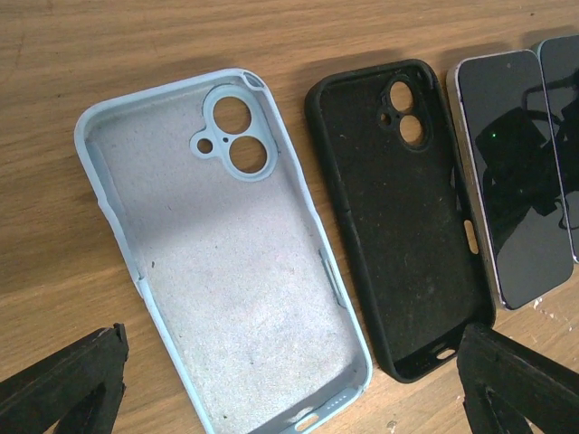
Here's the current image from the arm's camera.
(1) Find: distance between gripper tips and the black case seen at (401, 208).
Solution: About 10.8 cm.
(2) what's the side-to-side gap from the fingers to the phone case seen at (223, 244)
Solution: Estimate: 2.7 cm to the left.
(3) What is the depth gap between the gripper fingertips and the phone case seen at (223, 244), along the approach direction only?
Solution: About 5.6 cm, forward only.
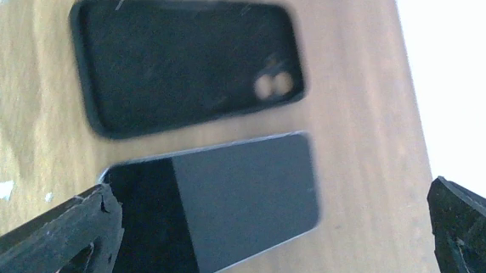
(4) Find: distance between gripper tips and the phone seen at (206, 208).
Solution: About 11.2 cm.
